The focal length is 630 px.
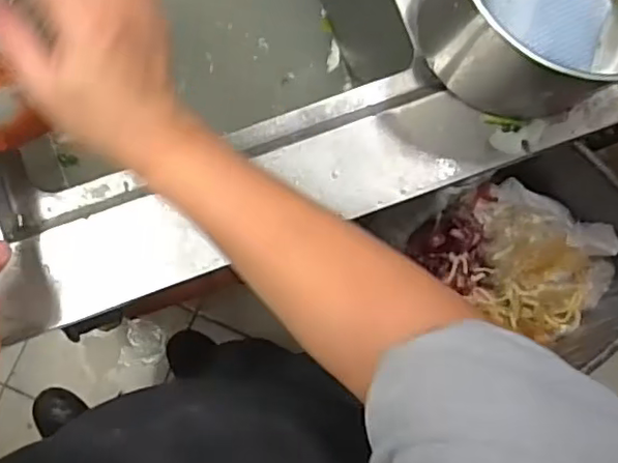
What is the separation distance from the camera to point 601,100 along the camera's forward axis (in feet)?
1.884

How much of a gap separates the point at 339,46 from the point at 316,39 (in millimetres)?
30

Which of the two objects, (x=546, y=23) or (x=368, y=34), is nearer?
(x=546, y=23)

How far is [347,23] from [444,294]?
48.9 centimetres

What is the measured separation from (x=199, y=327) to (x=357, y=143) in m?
0.858

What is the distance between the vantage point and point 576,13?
538 millimetres

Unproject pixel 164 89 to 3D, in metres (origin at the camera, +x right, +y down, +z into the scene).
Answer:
(-0.090, -0.087, 0.376)

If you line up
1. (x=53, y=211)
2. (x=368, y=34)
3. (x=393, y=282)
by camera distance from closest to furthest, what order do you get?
(x=393, y=282) < (x=53, y=211) < (x=368, y=34)

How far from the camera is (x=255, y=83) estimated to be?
76.3cm

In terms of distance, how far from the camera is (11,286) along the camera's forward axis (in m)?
0.479

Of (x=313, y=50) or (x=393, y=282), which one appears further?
(x=313, y=50)

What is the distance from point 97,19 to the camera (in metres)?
0.353

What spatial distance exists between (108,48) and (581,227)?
851 millimetres

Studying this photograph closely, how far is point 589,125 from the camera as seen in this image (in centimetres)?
57.1

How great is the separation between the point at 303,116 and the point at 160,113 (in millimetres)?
201

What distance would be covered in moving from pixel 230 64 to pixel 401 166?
0.314 meters

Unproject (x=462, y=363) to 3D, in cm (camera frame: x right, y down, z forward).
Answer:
(6.6, 5.8, 29.1)

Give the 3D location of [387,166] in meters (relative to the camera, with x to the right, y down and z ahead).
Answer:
(0.063, -0.055, 0.547)

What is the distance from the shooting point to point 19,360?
1244mm

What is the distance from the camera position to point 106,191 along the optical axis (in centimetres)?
51.4

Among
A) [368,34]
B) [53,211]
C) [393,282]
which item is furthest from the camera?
[368,34]

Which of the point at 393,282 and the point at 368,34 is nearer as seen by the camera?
the point at 393,282

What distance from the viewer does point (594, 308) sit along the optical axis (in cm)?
100.5
